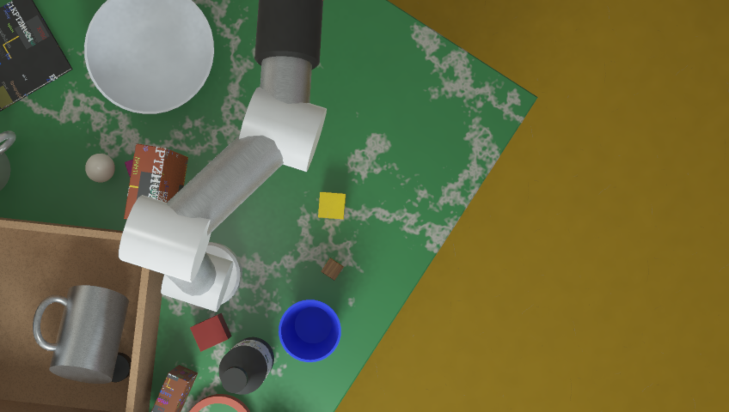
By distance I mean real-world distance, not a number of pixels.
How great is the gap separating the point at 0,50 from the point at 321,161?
47.0 centimetres

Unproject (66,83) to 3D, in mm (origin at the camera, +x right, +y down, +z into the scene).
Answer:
(-415, -171, 1608)

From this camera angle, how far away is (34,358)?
62.89 inches

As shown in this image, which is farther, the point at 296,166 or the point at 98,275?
the point at 98,275

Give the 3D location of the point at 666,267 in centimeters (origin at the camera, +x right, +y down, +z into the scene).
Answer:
(58.4, 11.9, 222.8)

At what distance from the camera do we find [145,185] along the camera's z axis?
1.423 metres

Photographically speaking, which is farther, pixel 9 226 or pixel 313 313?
pixel 313 313

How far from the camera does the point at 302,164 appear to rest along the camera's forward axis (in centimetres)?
116.7

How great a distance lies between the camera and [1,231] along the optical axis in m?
1.601

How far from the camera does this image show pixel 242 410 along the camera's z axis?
157.5 cm

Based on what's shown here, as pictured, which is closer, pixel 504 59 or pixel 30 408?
pixel 30 408

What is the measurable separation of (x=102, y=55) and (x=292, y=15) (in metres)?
0.507

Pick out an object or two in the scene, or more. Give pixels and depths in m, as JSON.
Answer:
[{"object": "ball", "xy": [100, 167], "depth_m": 1.566}, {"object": "cube", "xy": [332, 269], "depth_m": 1.580}]

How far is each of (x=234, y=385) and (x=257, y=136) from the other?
35.9cm

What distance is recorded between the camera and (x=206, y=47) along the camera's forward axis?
1581 millimetres

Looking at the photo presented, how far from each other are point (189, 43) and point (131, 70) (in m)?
0.090

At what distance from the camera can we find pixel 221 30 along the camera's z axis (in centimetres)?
160.9

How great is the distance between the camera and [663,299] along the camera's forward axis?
7.305ft
